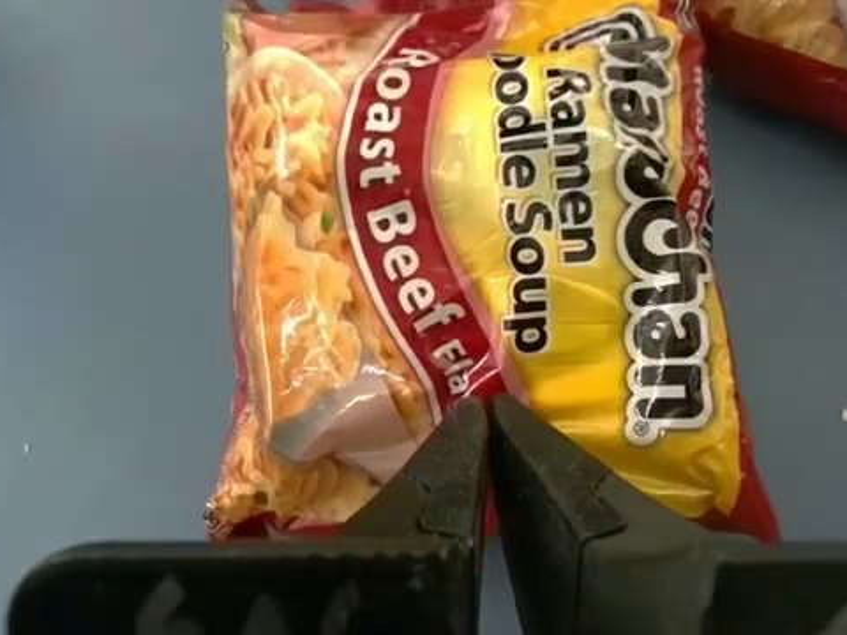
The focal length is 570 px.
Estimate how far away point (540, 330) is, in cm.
10.3
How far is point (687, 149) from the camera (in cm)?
11.0
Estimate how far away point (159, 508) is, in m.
0.122
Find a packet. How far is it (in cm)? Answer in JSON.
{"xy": [468, 157], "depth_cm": 10.8}
